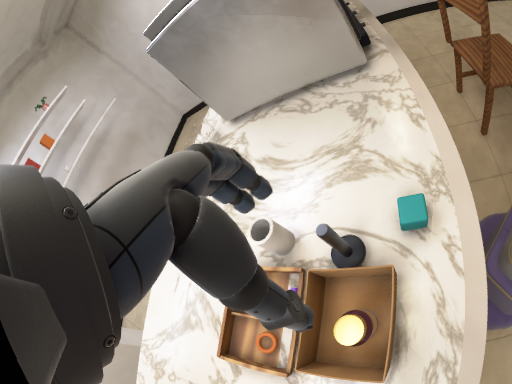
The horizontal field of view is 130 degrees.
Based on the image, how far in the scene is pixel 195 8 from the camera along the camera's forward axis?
44.3 cm

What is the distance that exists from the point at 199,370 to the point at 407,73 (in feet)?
2.990

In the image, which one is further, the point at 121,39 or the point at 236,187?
the point at 121,39

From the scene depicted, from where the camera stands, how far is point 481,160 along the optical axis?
34.88 inches

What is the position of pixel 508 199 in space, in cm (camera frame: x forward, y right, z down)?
(69.4, 143.3, 4.3)

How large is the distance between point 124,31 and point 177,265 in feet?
13.281

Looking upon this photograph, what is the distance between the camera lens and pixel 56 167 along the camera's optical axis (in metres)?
2.172

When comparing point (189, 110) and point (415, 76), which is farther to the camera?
point (189, 110)

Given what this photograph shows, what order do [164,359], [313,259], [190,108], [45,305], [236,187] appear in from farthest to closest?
[190,108] > [164,359] > [313,259] > [236,187] > [45,305]

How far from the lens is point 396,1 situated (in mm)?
1659

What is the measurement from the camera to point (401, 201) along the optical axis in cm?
30.6

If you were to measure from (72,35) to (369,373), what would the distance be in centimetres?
485.3

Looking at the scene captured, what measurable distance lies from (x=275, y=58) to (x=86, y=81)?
3.666 meters

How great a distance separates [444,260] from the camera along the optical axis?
0.824 ft

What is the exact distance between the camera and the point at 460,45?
0.786m

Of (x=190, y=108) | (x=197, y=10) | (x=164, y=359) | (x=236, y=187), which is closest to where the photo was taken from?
(x=236, y=187)

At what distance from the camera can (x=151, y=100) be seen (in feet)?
11.781

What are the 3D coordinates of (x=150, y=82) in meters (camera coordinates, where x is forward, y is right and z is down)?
(3.450, -1.913, -1.986)

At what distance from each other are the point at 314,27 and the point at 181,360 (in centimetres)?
94.1

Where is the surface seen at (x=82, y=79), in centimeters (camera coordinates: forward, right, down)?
(250.7, -274.5, -178.0)

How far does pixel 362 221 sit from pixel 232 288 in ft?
1.180

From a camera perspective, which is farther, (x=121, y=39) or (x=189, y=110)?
(x=189, y=110)

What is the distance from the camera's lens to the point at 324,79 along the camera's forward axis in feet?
2.052
